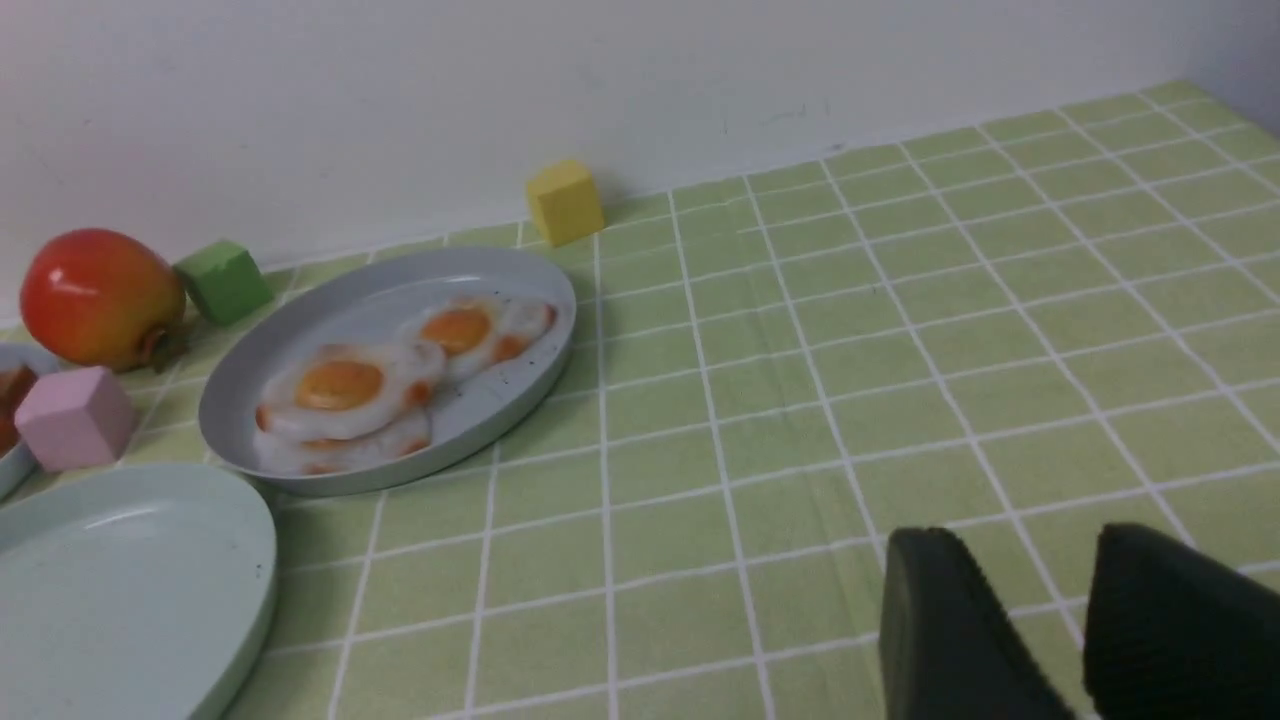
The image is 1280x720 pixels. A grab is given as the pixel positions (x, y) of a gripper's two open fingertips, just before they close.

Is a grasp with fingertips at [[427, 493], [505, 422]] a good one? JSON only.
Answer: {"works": false, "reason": "slips"}

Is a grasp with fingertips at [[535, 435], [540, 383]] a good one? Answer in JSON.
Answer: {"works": false, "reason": "slips"}

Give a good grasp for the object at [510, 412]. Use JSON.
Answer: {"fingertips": [[439, 436], [499, 479]]}

